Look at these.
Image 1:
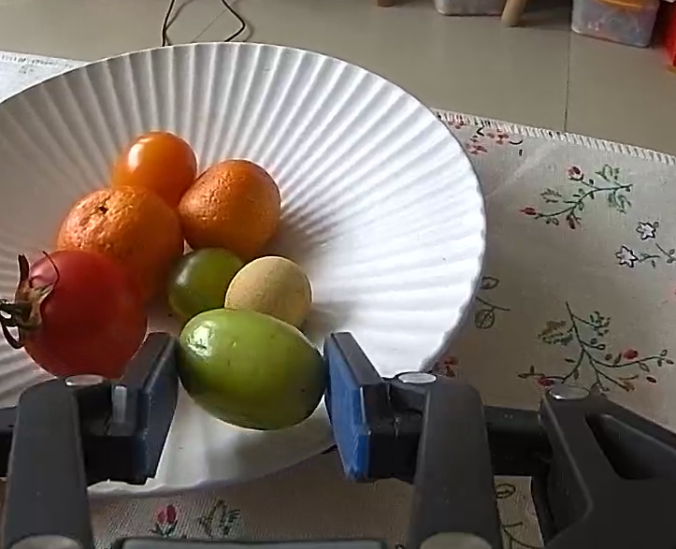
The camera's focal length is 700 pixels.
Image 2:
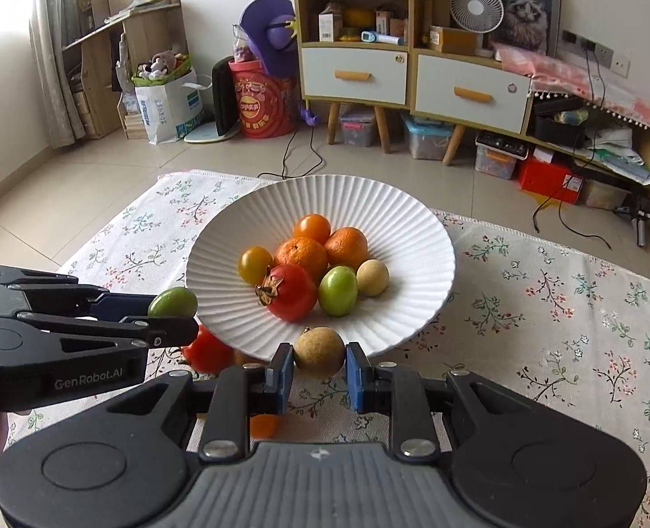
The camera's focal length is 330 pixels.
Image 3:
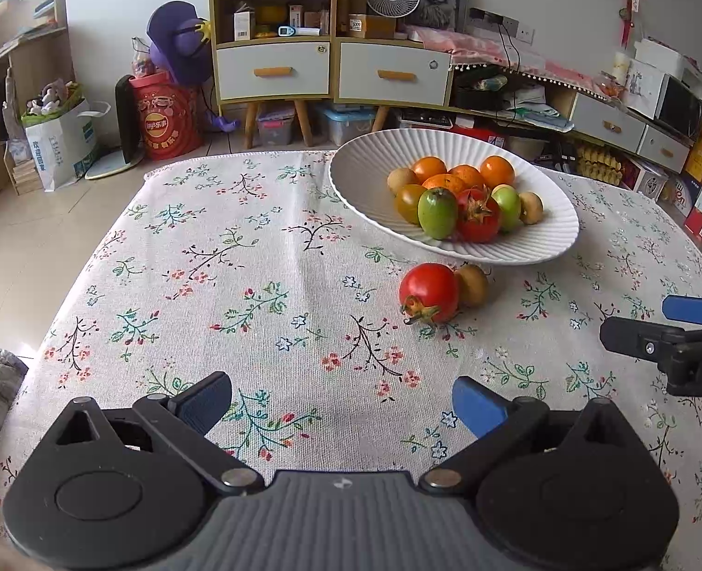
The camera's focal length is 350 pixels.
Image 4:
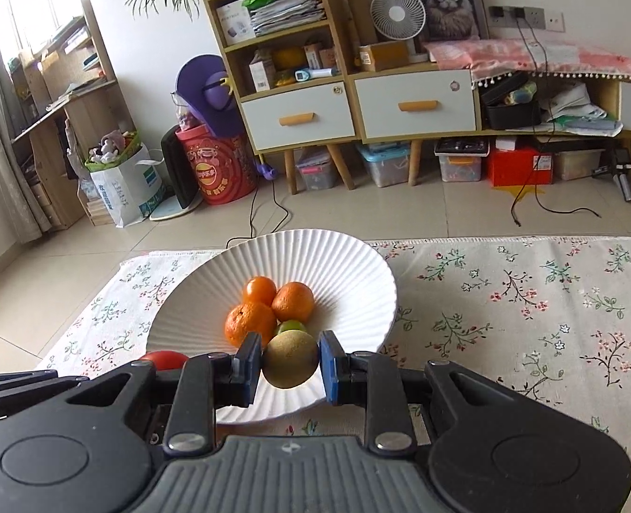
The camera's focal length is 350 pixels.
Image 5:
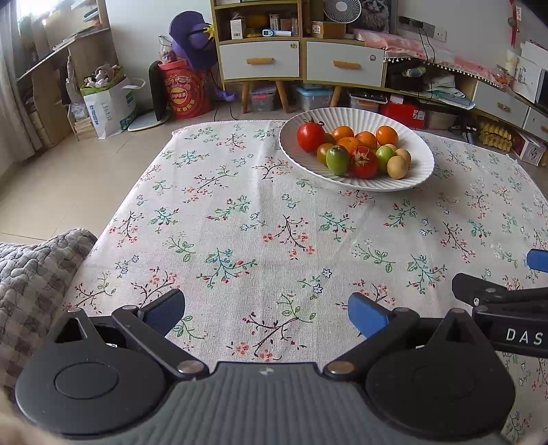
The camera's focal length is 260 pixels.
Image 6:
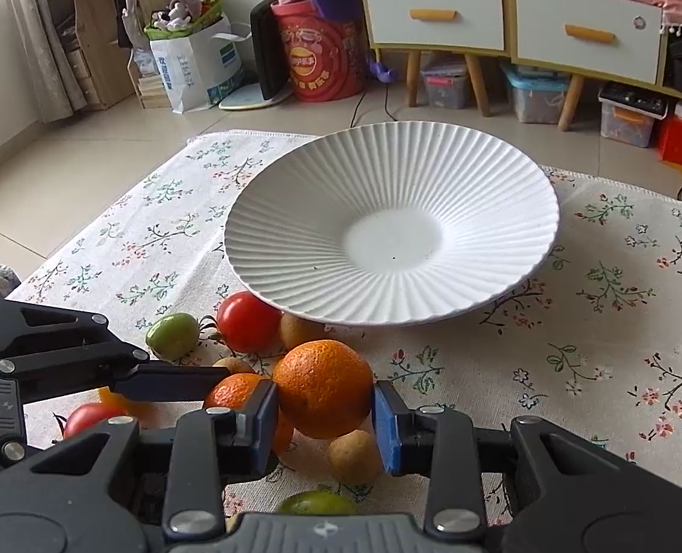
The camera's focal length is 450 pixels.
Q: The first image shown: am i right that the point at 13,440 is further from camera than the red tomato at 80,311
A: nope
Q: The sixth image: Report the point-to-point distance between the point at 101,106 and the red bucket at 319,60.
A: approximately 50.4 inches
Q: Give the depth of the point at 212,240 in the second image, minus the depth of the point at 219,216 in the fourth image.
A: -41.1 inches
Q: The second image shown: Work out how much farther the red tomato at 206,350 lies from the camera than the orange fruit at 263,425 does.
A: approximately 1.2 inches
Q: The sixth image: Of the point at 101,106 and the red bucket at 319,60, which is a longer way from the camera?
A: the point at 101,106
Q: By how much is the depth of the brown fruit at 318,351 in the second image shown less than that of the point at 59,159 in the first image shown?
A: 5.2 inches
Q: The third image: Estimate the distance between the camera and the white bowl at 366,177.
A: approximately 11.1 inches
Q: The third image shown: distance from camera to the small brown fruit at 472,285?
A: approximately 8.2 inches
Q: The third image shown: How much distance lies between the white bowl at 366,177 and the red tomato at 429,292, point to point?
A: approximately 5.2 inches
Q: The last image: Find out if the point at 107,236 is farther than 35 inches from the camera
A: nope
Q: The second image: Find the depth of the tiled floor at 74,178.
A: approximately 51.7 inches
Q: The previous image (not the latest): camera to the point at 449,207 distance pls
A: approximately 10.8 inches
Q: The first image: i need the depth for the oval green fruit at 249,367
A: approximately 5.3 inches
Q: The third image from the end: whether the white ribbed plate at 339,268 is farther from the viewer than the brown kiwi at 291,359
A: yep
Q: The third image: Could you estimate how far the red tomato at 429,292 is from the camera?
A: approximately 7.6 inches
